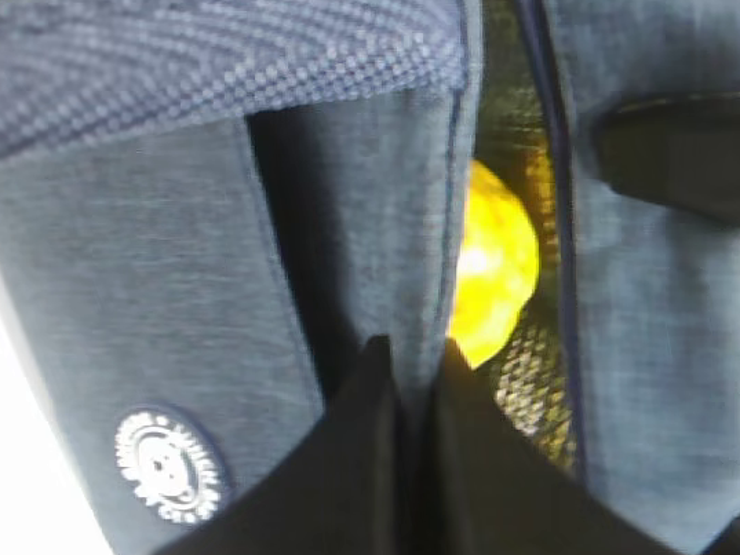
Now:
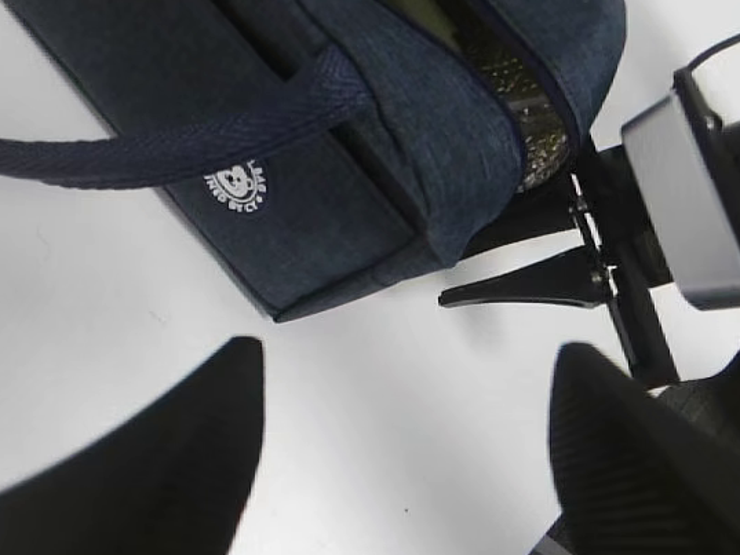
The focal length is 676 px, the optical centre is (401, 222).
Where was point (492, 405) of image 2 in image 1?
out of view
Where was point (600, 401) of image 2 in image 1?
on the gripper
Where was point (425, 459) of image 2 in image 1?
out of view
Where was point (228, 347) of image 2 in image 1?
on the gripper
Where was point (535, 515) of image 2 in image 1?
out of view
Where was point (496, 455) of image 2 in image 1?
out of view
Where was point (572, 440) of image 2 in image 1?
on the gripper
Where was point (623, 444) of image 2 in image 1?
on the gripper
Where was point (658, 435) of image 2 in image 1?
on the gripper
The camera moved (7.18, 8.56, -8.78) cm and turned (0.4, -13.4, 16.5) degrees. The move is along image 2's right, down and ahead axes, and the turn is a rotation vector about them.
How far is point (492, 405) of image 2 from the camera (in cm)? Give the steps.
Same point in image 1: out of view, so can't triangulate
Depth ≈ 40.8 cm
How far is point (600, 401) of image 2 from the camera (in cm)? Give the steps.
Same point in image 1: it moves with the camera, so can't triangulate
Depth ≈ 9.8 cm
